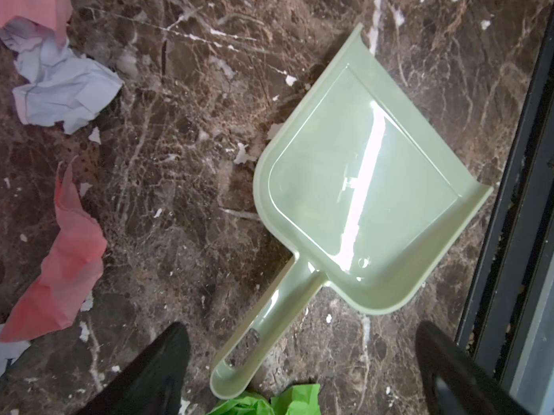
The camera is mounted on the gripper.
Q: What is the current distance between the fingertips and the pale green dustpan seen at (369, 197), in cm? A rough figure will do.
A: Something like 10cm.
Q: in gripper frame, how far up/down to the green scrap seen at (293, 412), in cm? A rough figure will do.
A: Go 11cm down.
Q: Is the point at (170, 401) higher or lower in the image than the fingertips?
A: The point at (170, 401) is lower in the image.
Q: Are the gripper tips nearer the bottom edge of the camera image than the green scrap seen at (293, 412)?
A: No.
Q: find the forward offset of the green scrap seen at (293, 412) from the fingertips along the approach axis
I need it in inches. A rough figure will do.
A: 1in more.
